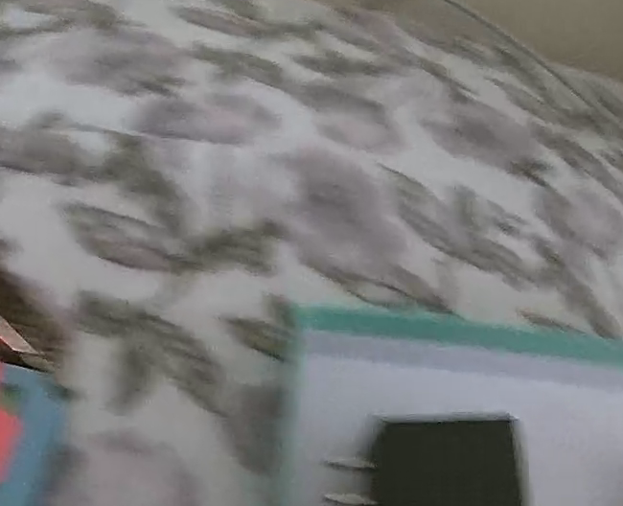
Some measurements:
Are the camera and the spot at pixel x=359, y=425 separated by more than 10 cm? Return a boolean.
Answer: True
Compute the depth of the black charger @ x=448, y=473 in camera coordinates. Report lengths in centimeters. Roughly is fine.
Answer: 18 cm.
What's farther from the viewpoint: the spot at pixel x=599, y=453 or the spot at pixel x=279, y=104?
Answer: The spot at pixel x=279, y=104.
Let me know the depth of the spot at pixel x=246, y=411. Report lengths in centimeters. Roughly is fine.
Answer: 21 cm.
If I'm looking through this camera, how far away is the spot at pixel x=554, y=89 (centimeters)? Roughly is fine.
Answer: 41 cm.
At what distance from the camera does the spot at pixel x=129, y=415 appear (centimeters)? Roughly is fine.
Answer: 20 cm.
Report the depth value at the spot at pixel x=219, y=288. Report lengths in centimeters. Roughly is fine.
Answer: 24 cm.
